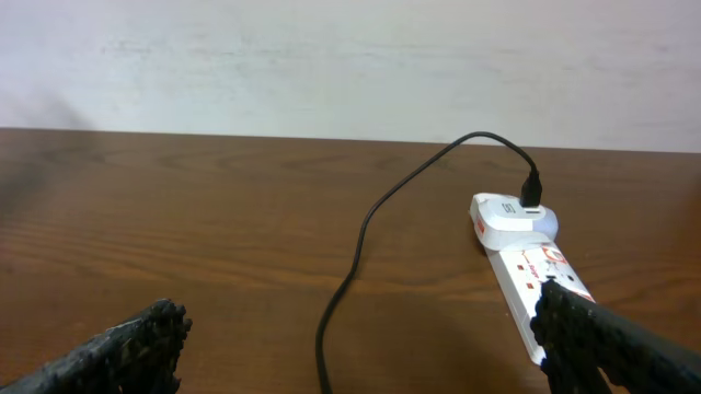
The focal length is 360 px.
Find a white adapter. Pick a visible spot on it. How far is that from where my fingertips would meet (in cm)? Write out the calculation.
Where the fingertips would meet: at (346, 325), depth ~ 9.5 cm
White adapter: at (515, 229), depth ~ 32.2 cm
Ahead = object depth - fingertip depth = 32.2 - 9.5 = 22.7 cm
Right of the fingertips ~ 15.3 cm
Down from the fingertips ~ -0.4 cm
Total distance = sqrt(ahead**2 + right**2 + down**2) = sqrt(22.7**2 + 15.3**2 + (-0.4)**2) = 27.4 cm
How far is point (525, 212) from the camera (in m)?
0.330
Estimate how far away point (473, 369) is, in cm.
25.9
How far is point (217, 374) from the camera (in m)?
0.253
